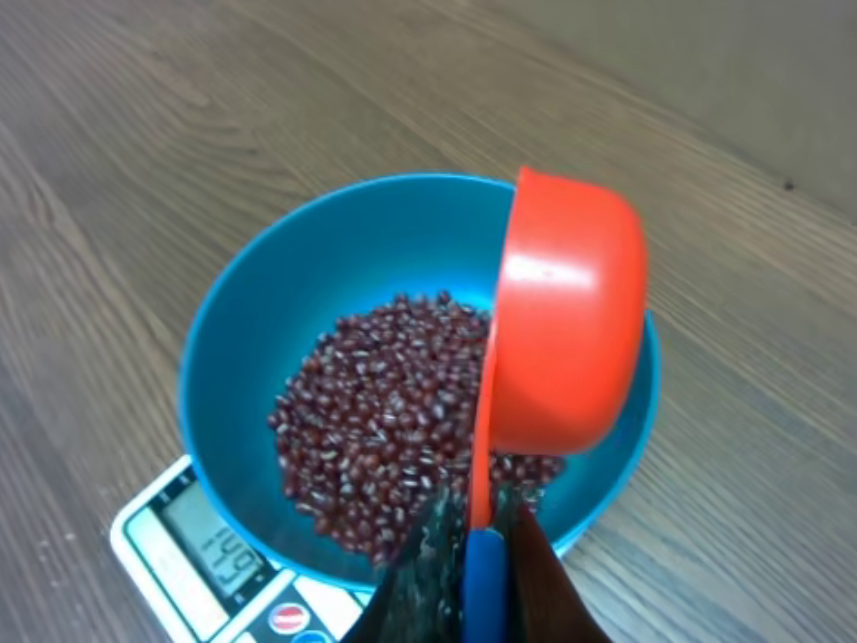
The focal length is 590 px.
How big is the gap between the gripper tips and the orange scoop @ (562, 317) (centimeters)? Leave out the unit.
3.8
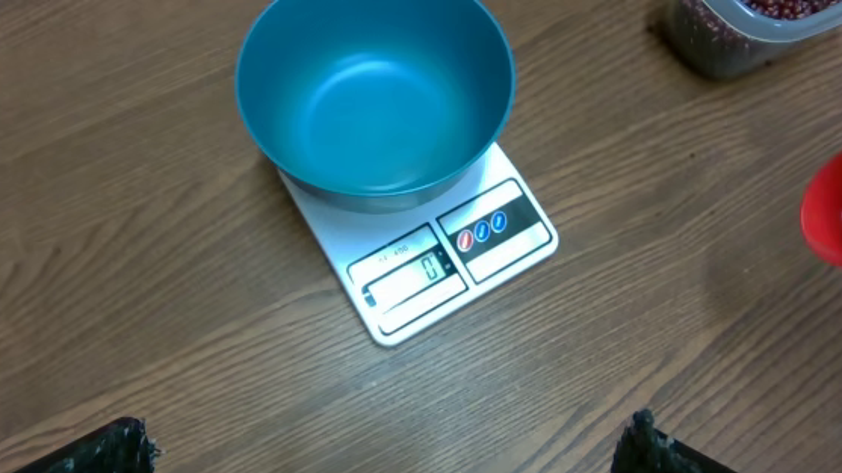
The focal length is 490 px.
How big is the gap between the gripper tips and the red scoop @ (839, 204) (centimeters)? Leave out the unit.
28.6
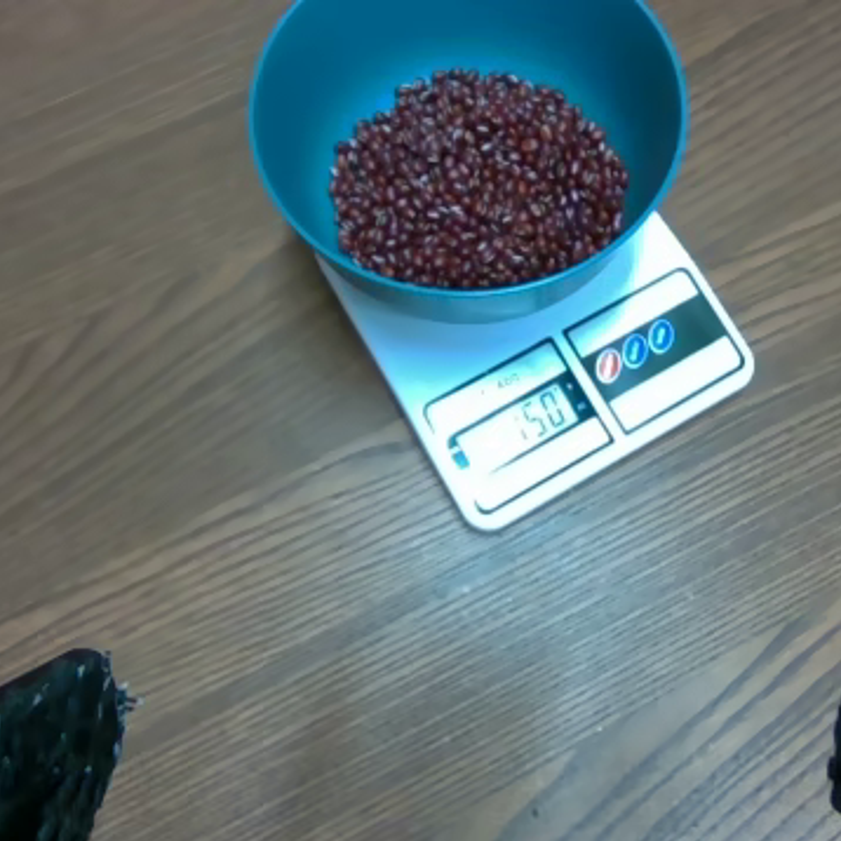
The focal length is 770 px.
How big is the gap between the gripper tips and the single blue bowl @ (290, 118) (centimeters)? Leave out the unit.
28.2
